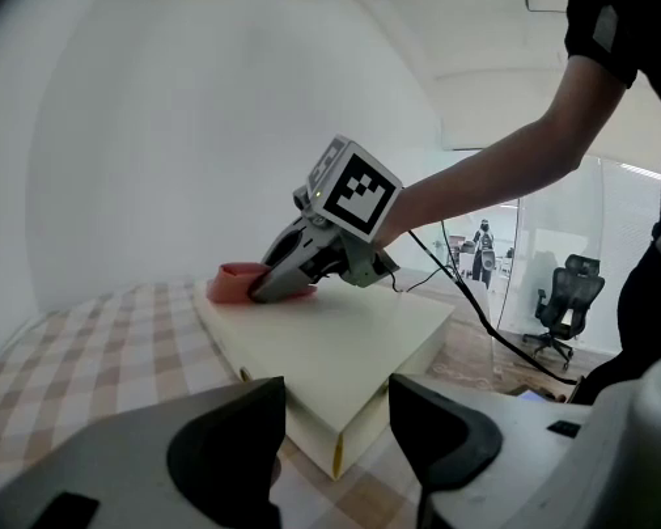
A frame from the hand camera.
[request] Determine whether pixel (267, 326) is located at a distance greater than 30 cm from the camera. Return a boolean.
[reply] false
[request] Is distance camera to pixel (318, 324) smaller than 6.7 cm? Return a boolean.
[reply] false
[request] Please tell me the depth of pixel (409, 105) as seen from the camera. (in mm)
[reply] 1248 mm
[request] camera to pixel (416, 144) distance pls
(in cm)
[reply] 141.3 cm
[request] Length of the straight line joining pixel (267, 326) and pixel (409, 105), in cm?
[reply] 181.5 cm
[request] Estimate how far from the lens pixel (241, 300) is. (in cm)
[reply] 22.0 cm
